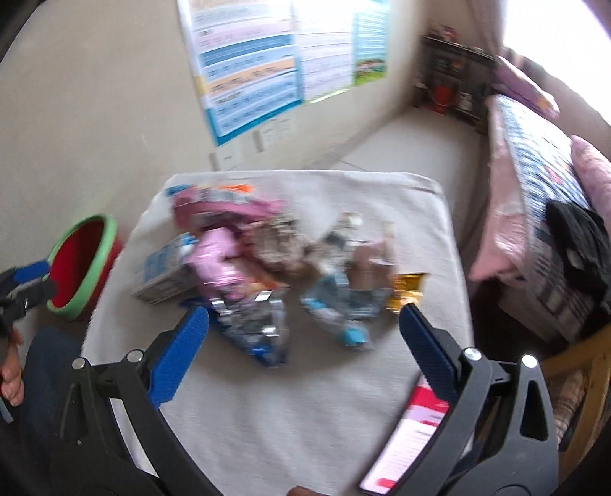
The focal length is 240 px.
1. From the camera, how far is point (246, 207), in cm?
Close to 28 centimeters.
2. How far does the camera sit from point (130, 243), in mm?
Looks like 334 millimeters.
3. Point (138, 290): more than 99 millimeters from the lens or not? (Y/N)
Y
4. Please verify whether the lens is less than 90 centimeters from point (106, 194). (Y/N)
Y
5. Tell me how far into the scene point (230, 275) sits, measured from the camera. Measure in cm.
20 centimeters from the camera.
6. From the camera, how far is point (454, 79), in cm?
Point (454, 79) sits about 140 centimeters away.
